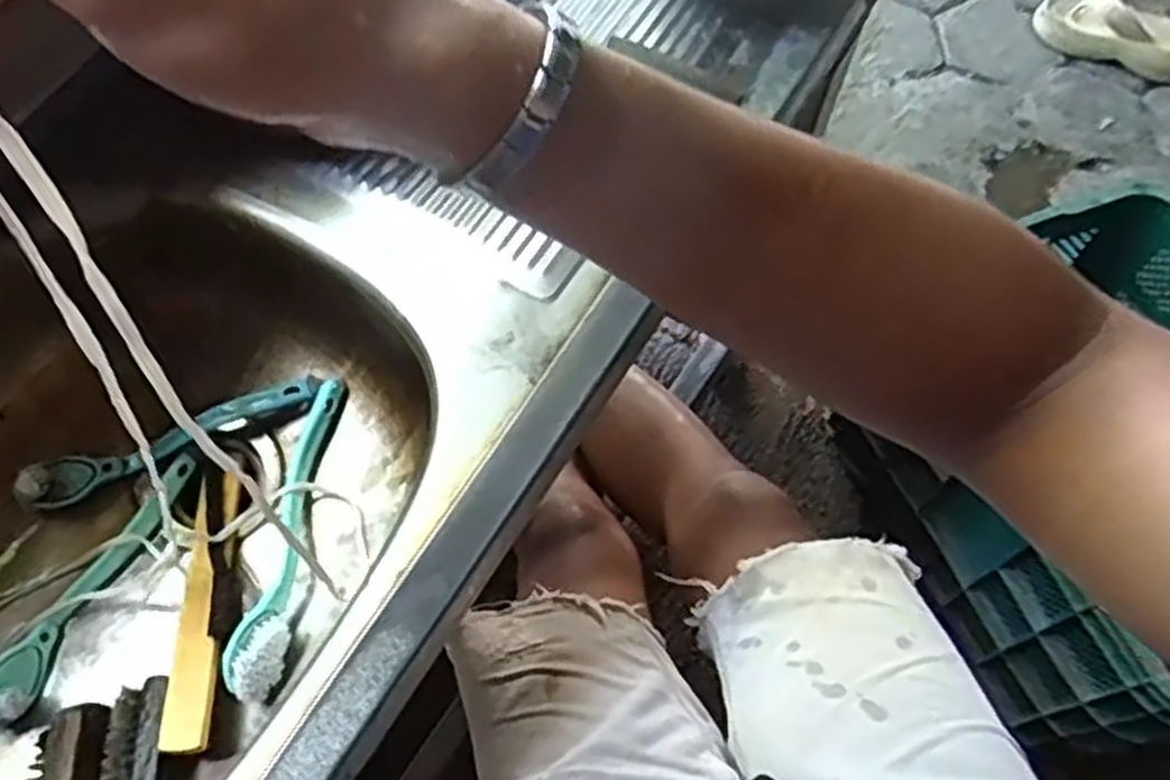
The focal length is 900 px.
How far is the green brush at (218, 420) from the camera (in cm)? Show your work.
Edge pixels: (16, 497), (316, 397)
True span across the view ≈ 24.1 cm
Span in the image = √((316 − 16)² + (497 − 397)²) = 316 px
Depth = focal length × true span / span in the image = 900 × 24.1 / 316 = 68.6 cm
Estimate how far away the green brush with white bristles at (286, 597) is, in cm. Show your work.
Edge pixels: (340, 380), (241, 702)
True span across the view ≈ 24.2 cm
Span in the image = √((340 − 241)² + (702 − 380)²) = 337 px
Depth = focal length × true span / span in the image = 900 × 24.2 / 337 = 64.6 cm
